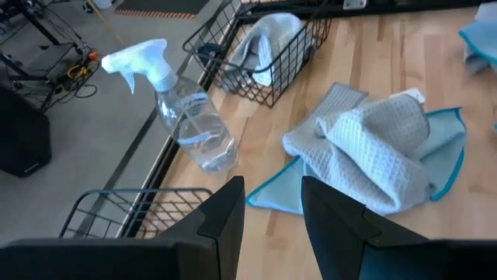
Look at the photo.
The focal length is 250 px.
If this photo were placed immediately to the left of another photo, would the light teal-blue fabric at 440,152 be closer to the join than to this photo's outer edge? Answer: yes
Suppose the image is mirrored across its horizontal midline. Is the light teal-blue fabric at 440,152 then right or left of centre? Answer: right
